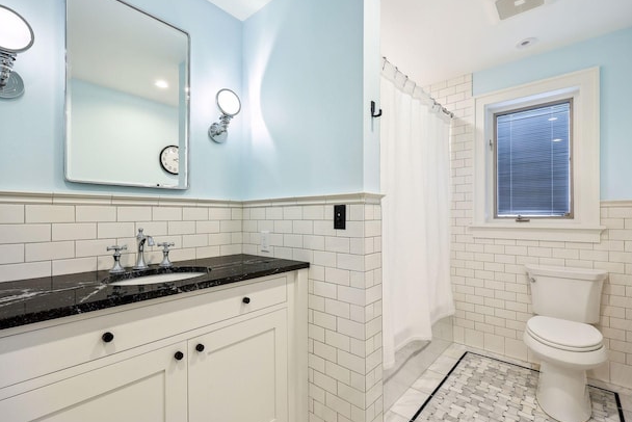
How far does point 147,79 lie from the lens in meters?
1.52

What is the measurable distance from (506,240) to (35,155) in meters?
2.96

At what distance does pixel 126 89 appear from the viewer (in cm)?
145

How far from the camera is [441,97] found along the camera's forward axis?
2.70 metres

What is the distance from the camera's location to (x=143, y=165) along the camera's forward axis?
1.49 m

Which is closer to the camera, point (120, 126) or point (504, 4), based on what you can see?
point (120, 126)

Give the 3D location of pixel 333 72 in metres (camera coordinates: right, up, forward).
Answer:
(0.08, 0.69, 1.44)

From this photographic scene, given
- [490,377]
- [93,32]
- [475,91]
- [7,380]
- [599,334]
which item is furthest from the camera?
[475,91]

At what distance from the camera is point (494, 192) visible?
254cm

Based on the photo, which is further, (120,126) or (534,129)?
(534,129)

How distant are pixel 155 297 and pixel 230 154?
1095 millimetres

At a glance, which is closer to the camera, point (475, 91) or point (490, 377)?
point (490, 377)

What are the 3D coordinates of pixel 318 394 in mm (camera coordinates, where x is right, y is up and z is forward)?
(12, -917, 1460)

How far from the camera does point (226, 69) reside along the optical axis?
1822 millimetres

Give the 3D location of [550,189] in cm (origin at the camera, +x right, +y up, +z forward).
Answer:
(183, 17, 228)

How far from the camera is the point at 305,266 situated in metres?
1.48

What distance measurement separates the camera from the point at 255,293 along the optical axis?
50.5 inches

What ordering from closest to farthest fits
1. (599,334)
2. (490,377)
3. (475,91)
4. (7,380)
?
1. (7,380)
2. (599,334)
3. (490,377)
4. (475,91)

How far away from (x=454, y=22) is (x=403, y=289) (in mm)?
1747

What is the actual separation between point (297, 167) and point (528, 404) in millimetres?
1981

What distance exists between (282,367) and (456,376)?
1.42 meters

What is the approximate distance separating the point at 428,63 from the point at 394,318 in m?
2.00

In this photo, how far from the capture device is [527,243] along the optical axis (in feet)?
7.44
